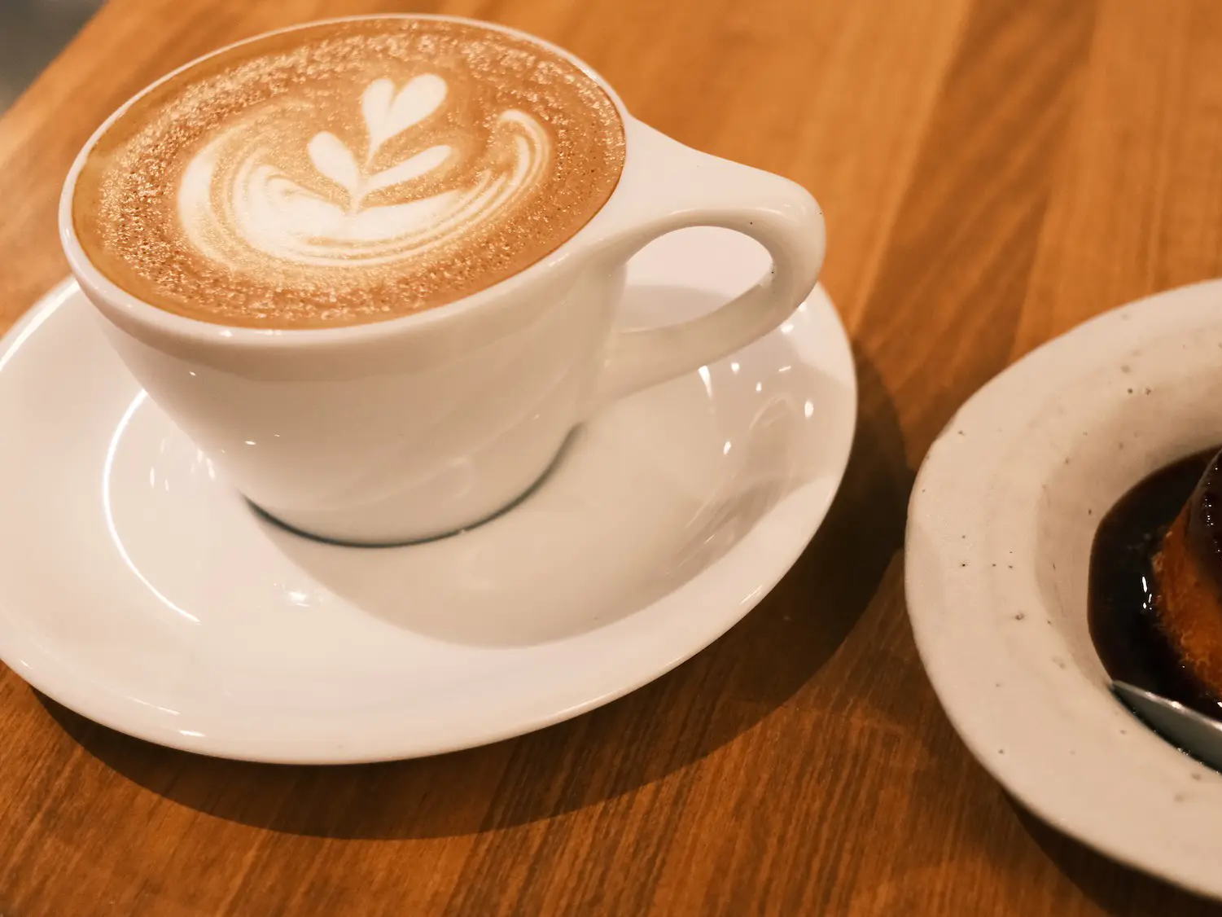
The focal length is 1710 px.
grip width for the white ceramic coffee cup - 85 millimeters
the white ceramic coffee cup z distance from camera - 275 millimeters
